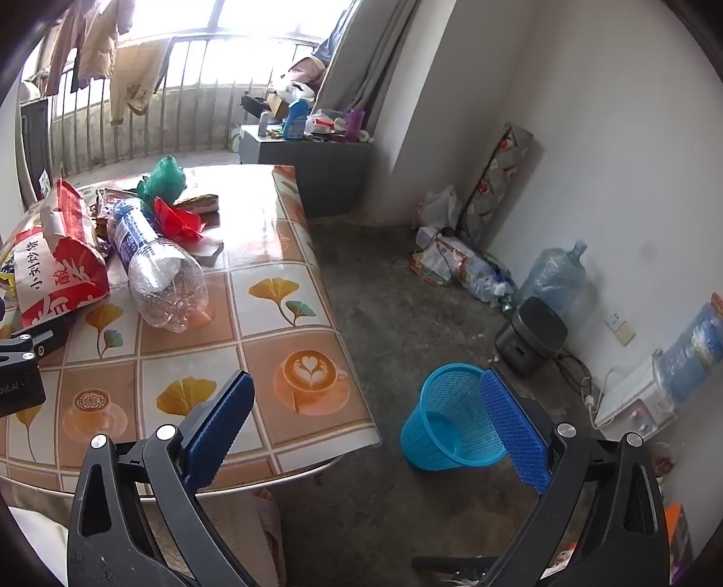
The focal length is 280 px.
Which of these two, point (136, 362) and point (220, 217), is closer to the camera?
point (136, 362)

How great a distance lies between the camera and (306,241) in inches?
15.14

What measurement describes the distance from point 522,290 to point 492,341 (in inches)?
14.02

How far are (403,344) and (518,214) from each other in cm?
103.7

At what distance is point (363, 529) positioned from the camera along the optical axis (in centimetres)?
48.0

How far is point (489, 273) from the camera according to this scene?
1.282 meters

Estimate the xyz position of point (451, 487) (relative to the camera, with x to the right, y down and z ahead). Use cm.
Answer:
(22.2, 51.6, 60.0)

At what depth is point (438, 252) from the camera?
128.3 centimetres

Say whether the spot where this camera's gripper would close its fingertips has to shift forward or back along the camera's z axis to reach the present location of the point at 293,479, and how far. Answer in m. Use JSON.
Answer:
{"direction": "forward", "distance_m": 0.031}

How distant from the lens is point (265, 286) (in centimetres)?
28.1

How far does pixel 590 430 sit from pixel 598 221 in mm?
973

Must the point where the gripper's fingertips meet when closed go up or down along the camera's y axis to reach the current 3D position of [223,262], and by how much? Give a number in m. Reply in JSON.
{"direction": "up", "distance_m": 0.077}

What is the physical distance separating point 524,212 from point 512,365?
0.858m

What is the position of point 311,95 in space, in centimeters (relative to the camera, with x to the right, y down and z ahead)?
(-33.3, -116.5, 126.8)

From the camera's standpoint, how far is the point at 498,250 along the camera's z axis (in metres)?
1.515

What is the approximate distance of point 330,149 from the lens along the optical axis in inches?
44.00

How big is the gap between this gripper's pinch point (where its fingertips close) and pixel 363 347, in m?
0.753

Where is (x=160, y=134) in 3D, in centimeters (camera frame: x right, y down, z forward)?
(-170.1, -132.8, 148.5)

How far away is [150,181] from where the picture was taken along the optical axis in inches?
9.88

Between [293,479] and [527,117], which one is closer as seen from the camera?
[293,479]

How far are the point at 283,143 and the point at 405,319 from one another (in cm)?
85.7

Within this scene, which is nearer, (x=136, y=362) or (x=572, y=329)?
(x=136, y=362)

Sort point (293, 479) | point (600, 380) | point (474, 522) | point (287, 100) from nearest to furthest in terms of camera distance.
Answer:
1. point (293, 479)
2. point (474, 522)
3. point (600, 380)
4. point (287, 100)

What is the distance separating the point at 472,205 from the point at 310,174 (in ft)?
2.901

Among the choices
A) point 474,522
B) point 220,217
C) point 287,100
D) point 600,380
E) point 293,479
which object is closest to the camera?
point 293,479

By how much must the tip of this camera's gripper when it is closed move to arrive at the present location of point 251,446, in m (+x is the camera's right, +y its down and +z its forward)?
(-0.085, 0.070, 0.037)

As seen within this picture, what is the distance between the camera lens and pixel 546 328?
89.8 centimetres
